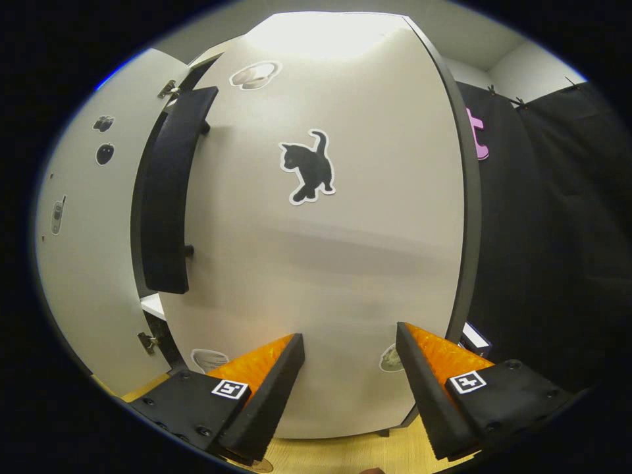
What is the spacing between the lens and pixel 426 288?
14.9 centimetres

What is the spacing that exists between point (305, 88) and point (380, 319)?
23.0 cm

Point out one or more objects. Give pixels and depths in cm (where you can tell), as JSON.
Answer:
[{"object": "cat sticker", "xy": [309, 168], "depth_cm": 14.3}, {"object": "white panel", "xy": [84, 249]}, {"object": "black bar handle", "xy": [166, 191]}]

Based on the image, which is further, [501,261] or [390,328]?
[501,261]

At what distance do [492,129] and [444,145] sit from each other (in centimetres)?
80.0

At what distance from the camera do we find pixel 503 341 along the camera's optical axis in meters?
0.491

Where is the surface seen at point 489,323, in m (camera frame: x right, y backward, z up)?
(0.642, -0.524, -0.374)

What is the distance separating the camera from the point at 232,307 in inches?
5.99

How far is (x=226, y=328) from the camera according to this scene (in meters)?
0.154

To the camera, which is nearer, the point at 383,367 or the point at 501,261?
the point at 383,367

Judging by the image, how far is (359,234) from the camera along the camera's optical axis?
0.480ft

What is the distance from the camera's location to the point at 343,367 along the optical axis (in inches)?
6.16

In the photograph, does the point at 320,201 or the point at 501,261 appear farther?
the point at 501,261

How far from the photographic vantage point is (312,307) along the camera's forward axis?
0.151 m

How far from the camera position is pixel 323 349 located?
15.5 cm

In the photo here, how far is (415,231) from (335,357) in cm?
13.9

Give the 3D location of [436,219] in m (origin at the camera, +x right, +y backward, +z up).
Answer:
(0.094, -0.145, 0.016)

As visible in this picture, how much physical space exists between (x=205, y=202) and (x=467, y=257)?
0.222 meters
